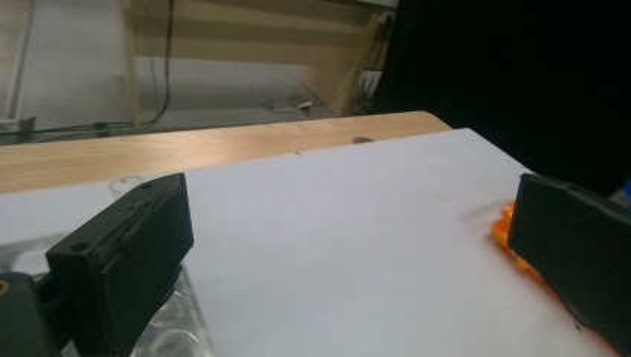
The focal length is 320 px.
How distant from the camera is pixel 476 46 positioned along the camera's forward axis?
1.23 metres

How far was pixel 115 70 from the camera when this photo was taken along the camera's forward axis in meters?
1.84

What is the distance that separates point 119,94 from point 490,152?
1.75 metres

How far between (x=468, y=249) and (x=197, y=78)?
1.98m

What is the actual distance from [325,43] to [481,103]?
847 millimetres

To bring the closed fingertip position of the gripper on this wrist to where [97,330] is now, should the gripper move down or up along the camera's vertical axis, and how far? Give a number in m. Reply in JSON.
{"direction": "down", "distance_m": 0.026}

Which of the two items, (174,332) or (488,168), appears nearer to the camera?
(174,332)

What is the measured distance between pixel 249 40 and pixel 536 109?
46.97 inches

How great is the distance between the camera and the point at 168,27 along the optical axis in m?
1.29

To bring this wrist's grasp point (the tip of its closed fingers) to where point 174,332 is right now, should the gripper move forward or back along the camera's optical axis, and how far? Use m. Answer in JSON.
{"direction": "forward", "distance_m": 0.104}

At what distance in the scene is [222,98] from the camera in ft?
6.08

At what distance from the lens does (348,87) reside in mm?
1904

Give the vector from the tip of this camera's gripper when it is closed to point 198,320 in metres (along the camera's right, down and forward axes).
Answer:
(-0.092, 0.098, 0.115)

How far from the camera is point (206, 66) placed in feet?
7.04

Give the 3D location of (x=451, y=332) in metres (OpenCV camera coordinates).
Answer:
(0.116, 0.131, 0.272)

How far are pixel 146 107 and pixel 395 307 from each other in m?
1.56

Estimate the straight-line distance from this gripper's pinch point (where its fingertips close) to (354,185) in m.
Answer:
0.29

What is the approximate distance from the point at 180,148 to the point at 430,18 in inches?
49.74

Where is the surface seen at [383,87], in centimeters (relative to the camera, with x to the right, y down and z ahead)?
(31.8, -42.8, 151.0)

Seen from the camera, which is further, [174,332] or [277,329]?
[277,329]

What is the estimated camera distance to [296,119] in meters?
1.86

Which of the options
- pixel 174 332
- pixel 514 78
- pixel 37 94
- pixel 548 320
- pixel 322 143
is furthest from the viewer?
pixel 37 94

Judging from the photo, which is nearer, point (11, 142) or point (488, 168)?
point (488, 168)

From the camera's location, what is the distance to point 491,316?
0.30 meters

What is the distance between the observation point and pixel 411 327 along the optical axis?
0.875 feet

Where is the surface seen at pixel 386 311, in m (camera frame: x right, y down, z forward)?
(0.060, 0.112, 0.272)

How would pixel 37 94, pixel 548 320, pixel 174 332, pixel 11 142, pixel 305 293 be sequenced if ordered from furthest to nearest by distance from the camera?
1. pixel 37 94
2. pixel 11 142
3. pixel 548 320
4. pixel 305 293
5. pixel 174 332
